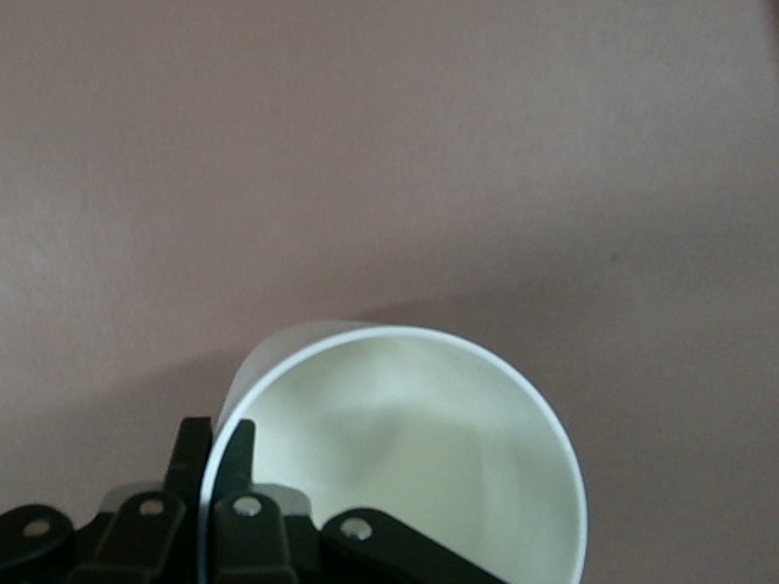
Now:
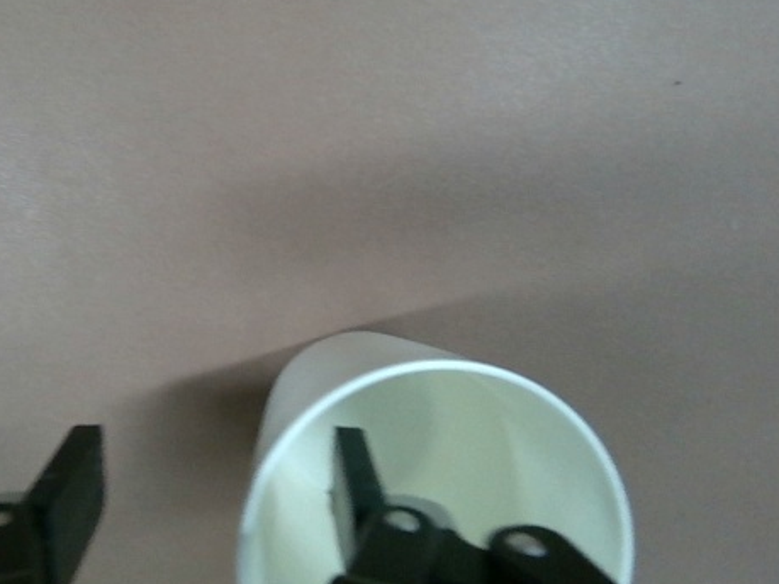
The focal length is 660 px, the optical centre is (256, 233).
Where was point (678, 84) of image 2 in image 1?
[615, 261]
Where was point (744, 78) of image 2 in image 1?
[668, 258]
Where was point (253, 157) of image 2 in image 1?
[276, 314]
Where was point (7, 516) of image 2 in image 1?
on the gripper
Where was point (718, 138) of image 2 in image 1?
[650, 305]
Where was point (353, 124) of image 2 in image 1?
[355, 290]
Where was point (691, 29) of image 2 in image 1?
[624, 218]
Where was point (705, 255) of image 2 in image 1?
[643, 400]
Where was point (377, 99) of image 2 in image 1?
[374, 270]
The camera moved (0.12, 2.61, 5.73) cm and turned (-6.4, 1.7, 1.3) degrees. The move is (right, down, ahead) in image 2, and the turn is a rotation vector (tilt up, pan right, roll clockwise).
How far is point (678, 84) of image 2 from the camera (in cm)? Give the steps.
In image 1: (615, 261)
Lens distortion: small
Without the rotation = (615, 261) rotated by (6.4, -1.7, -1.3) degrees = (590, 179)
Parallax in y = 179 − 84 = 95 px
Pixels from centre = 179 − 233 = -54 px
Depth = (focal length × move down − pixels from centre × move ahead) ÷ parallax = (660 × 2.61 − (-54) × 5.73) ÷ 95 = (1722.6 − (-309.42)) ÷ 95 = 2032.02 ÷ 95 = 21.4 cm
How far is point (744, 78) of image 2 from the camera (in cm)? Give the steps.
In image 1: (668, 258)
Lens distortion: small
Without the rotation = (668, 258) rotated by (6.4, -1.7, -1.3) degrees = (642, 175)
Parallax in x = 642 − 744 = -102 px
Pixels from centre = 642 − 256 = 386 px
Depth = (focal length × move right − pixels from centre × move ahead) ÷ parallax = (660 × 0.12 − 386 × 5.73) ÷ (-102) = (79.2 − 2211.78) ÷ (-102) = -2132.58 ÷ (-102) = 20.9 cm
